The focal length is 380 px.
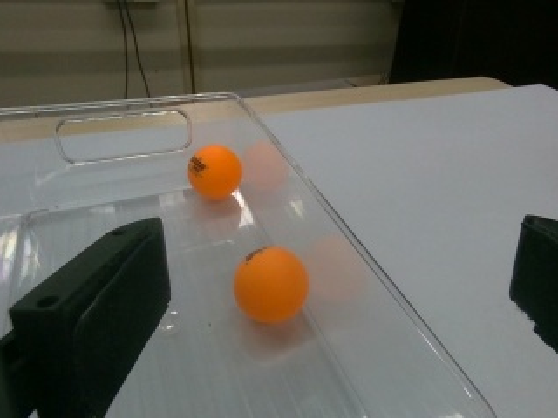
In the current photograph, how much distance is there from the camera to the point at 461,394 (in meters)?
0.188

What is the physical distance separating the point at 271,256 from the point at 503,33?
1.275 metres

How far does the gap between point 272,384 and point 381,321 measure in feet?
0.243

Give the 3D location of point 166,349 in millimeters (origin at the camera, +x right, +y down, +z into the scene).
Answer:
(-59, 74, 202)

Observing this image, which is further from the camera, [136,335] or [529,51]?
[529,51]

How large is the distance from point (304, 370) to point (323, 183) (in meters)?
0.176

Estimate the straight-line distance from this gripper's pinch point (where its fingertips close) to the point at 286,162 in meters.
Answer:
0.096

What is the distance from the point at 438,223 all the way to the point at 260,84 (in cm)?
145.5

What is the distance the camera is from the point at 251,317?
0.199 meters

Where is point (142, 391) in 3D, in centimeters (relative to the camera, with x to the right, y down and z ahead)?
(-6.5, 8.7, 18.5)

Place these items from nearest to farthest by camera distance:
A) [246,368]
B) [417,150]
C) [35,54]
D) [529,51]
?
[246,368]
[417,150]
[529,51]
[35,54]

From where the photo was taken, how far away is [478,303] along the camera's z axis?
0.771 feet

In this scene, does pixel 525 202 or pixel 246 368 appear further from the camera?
pixel 525 202

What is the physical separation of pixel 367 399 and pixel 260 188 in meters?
0.186

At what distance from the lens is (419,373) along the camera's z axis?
19.6 cm

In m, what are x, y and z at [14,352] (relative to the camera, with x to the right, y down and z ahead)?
(-0.041, 0.022, 0.061)

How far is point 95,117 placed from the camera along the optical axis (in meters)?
0.252

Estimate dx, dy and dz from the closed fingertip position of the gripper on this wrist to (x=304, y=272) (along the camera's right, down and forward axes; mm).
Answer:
(-3, 27, 90)

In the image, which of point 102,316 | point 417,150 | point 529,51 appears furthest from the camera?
point 529,51

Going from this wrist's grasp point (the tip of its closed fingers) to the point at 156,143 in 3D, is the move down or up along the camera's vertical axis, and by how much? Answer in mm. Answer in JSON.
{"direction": "up", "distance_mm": 70}

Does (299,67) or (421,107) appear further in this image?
(299,67)

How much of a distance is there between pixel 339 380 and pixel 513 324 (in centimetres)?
11.9

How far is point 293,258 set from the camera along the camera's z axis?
20.2 cm

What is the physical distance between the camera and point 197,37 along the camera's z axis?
4.689 feet

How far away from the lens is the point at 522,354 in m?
0.207

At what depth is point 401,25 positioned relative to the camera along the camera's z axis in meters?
1.432

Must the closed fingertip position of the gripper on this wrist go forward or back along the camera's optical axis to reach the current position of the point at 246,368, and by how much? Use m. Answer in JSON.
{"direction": "forward", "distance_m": 0.082}
